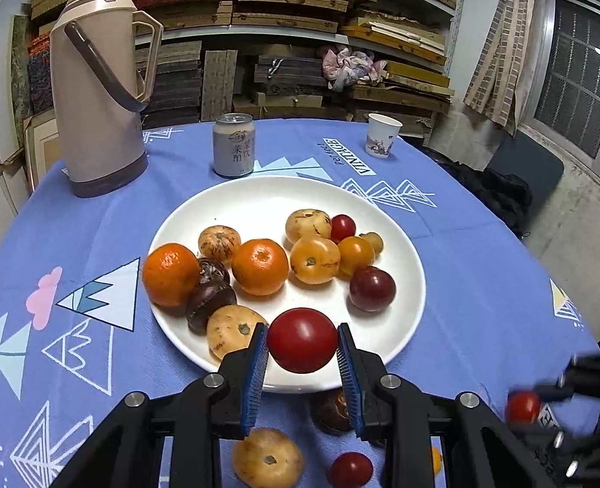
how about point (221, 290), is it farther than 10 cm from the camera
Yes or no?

yes

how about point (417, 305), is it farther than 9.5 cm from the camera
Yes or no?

yes

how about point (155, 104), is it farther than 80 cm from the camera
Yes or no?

yes

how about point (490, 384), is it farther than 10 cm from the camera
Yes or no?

yes

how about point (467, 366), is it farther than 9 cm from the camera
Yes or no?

yes

